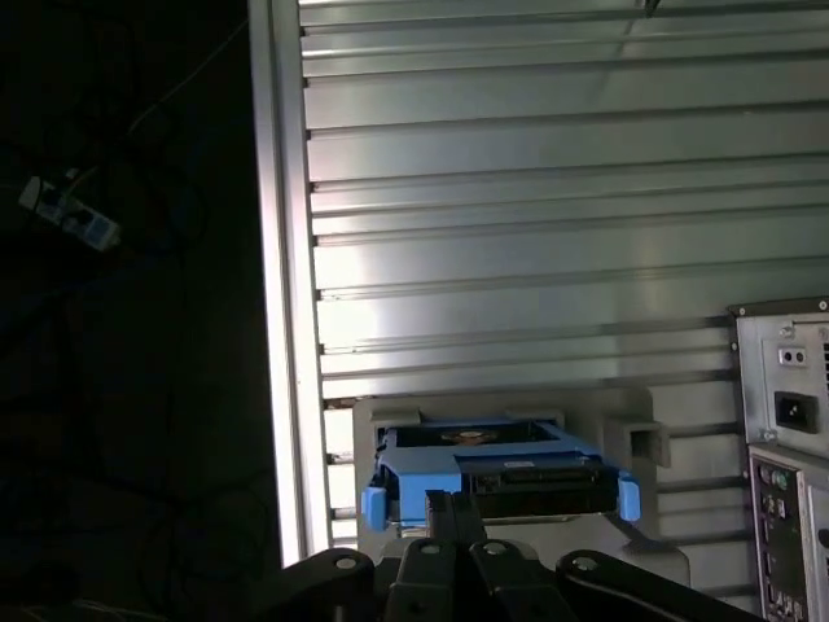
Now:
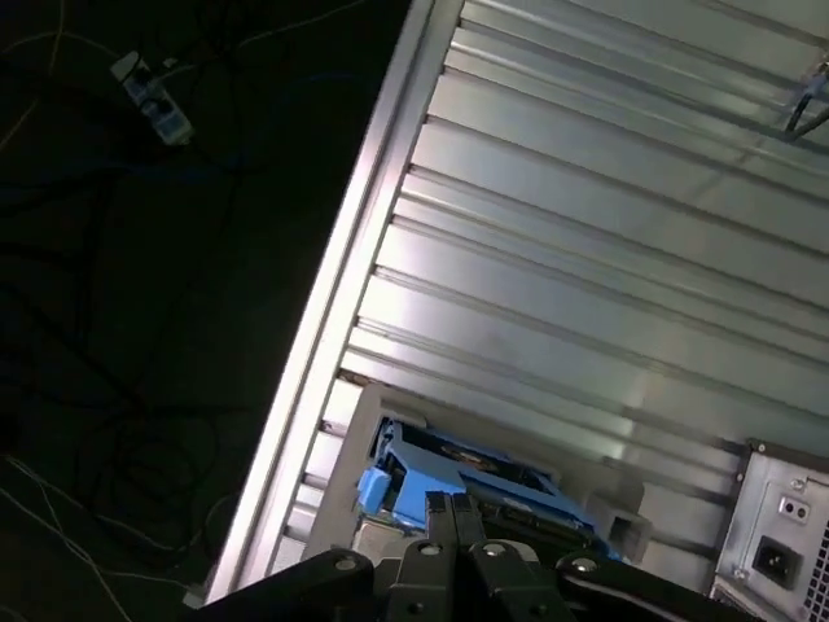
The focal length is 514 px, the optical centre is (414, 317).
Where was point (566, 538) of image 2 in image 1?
[574, 478]
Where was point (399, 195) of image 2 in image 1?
[312, 215]
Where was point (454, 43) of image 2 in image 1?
[305, 53]
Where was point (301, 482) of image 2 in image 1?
[331, 519]
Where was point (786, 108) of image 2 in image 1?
out of view
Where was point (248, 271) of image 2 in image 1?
[226, 337]
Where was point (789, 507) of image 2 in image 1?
[787, 356]
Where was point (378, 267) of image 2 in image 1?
[321, 291]
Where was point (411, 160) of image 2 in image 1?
[310, 178]
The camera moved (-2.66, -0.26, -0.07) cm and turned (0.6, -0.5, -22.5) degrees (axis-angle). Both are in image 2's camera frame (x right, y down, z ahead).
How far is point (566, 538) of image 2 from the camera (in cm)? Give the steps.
Same point in image 1: (574, 478)
Lens distortion: small
Without the rotation = (574, 478) rotated by (-0.6, 0.5, 22.5) degrees = (504, 534)
Disparity in x = 504 - 566 = -62 px
Pixels from centre = 504 - 414 = 90 px
Depth = (focal length * move right - pixels from centre * move ahead) / disparity = (514 * (-2.66) - 90 * (-0.07)) / (-62) = (-1367.24 - (-6.3)) / (-62) = -1360.94 / (-62) = 22.0 cm
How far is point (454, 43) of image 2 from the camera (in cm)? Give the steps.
Same point in image 1: (305, 53)
Lens distortion: small
Without the rotation = (305, 53) rotated by (-0.6, 0.5, 22.5) degrees = (418, 39)
Disparity in x = 418 - 454 = -36 px
Pixels from centre = 418 - 414 = 4 px
Depth = (focal length * move right - pixels from centre * move ahead) / disparity = (514 * (-2.66) - 4 * (-0.07)) / (-36) = (-1367.24 - (-0.28)) / (-36) = -1366.96 / (-36) = 38.0 cm
